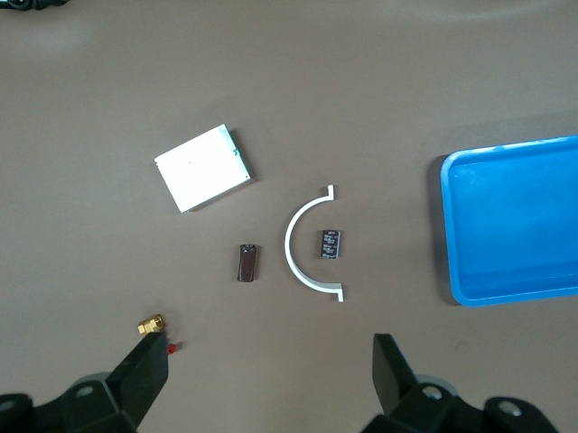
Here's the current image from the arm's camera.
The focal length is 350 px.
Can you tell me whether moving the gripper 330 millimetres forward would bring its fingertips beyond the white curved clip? no
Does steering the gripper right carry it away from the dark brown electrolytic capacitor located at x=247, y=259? yes
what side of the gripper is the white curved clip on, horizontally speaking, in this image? right
